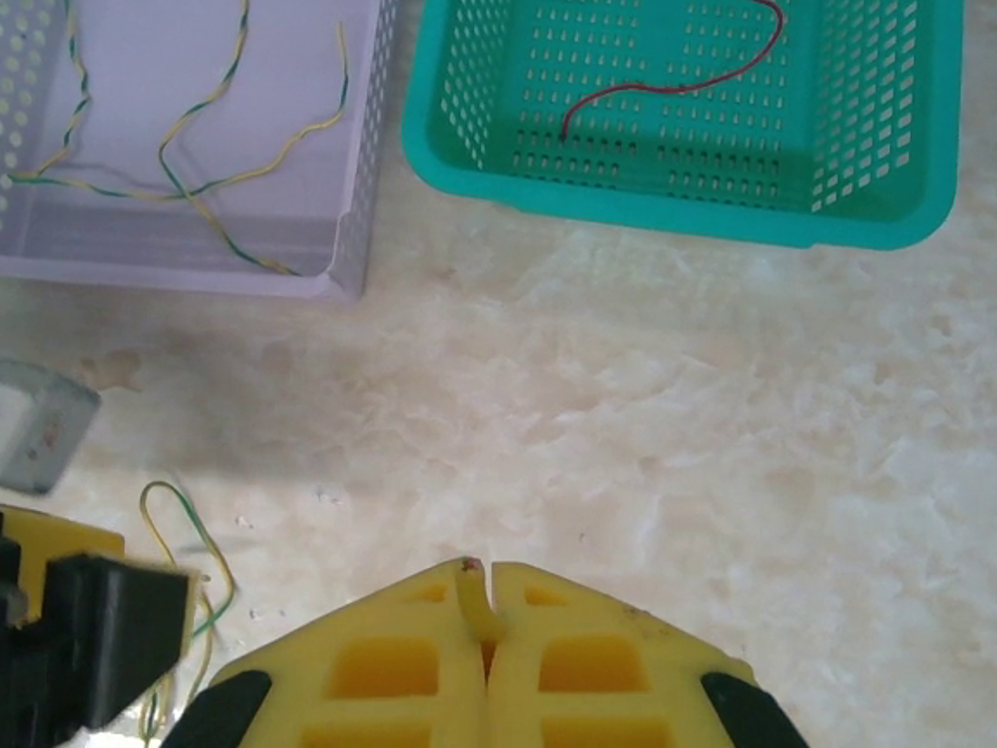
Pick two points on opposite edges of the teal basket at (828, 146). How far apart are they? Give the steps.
Real span: about 26.3 cm
Edge pixels: (413, 71), (959, 84)
Span in pixels = sqrt((959 - 413)^2 + (84 - 71)^2) = 546 px
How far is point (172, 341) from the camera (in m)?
0.43
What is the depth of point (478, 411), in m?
0.41
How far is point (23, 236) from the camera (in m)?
0.44
